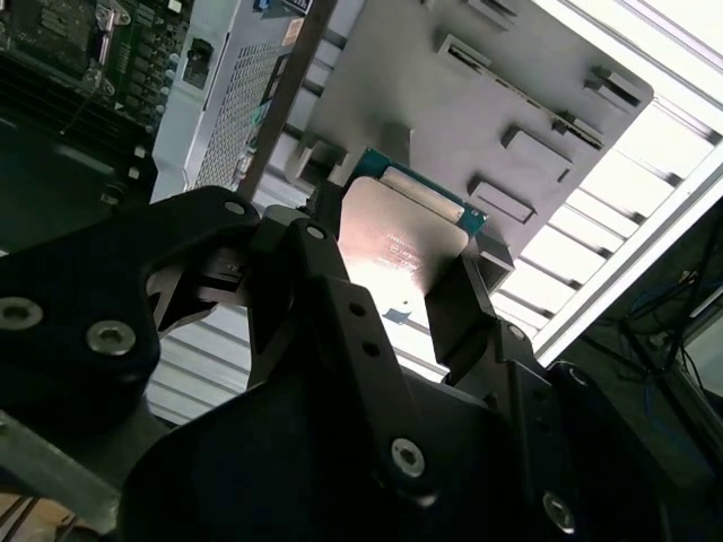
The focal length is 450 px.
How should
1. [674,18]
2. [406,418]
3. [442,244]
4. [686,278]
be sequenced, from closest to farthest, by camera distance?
[406,418], [442,244], [674,18], [686,278]

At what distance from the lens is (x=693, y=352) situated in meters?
1.281

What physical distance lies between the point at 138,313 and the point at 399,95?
31.8 cm

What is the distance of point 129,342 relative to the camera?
64mm

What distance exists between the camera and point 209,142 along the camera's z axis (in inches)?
9.38

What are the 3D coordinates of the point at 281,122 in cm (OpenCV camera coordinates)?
(-6.1, -11.5, 35.3)

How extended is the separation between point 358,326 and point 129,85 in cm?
35.3

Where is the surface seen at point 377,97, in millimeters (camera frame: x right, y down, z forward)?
(14, -133, 349)

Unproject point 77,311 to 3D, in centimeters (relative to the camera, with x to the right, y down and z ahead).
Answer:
(-4.1, 0.6, 6.4)

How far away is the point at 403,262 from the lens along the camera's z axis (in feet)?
0.489

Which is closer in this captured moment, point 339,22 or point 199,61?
point 199,61

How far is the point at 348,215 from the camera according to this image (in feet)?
0.459

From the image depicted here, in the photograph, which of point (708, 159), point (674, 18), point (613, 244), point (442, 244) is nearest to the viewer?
point (442, 244)

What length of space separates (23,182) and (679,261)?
1499 millimetres

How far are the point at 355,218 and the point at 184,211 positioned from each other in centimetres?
5.8

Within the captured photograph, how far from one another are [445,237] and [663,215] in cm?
33.4

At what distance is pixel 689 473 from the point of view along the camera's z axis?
1.746m

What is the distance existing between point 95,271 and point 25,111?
1.284 ft

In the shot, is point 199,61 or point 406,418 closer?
point 406,418

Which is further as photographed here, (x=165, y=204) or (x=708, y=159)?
(x=708, y=159)

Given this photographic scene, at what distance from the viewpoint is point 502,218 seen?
38.8 cm

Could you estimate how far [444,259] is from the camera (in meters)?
0.148

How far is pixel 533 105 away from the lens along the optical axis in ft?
1.111
